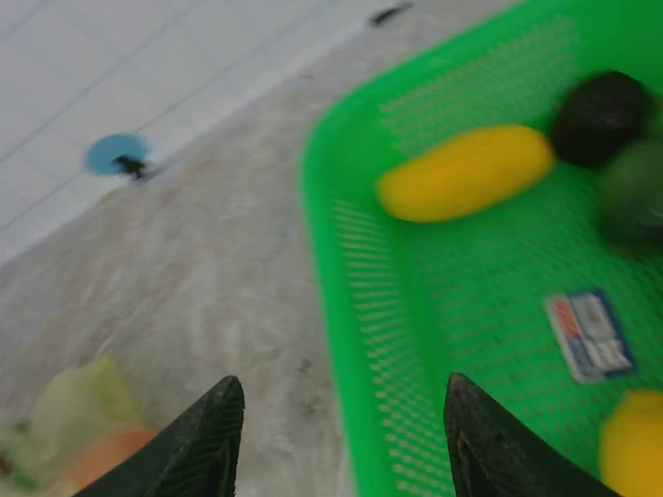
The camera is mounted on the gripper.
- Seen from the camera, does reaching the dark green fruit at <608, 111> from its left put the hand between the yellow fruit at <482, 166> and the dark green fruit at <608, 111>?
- yes
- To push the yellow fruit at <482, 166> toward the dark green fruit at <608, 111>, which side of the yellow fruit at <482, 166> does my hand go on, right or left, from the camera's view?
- left
